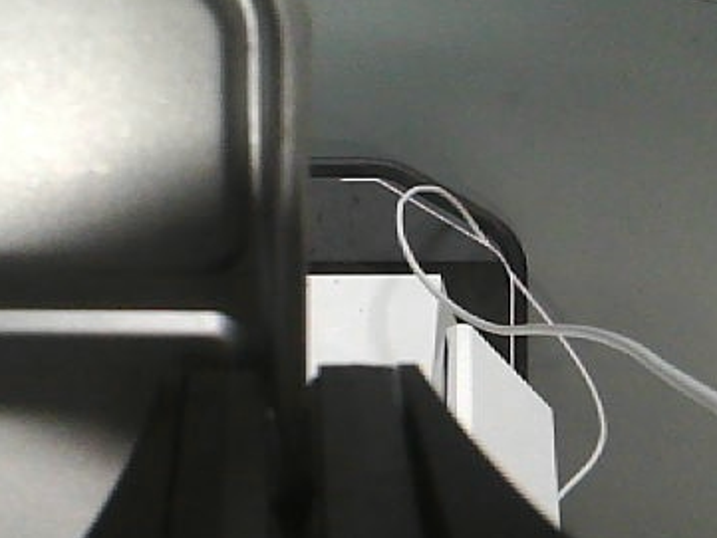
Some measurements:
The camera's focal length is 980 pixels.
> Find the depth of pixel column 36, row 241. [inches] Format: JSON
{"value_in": 5.0}
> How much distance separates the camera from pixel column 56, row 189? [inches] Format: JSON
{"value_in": 4.9}
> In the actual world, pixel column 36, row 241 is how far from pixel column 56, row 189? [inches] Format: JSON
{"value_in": 0.3}
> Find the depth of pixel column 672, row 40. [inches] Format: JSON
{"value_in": 36.0}
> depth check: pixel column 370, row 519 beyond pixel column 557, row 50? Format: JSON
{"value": false}
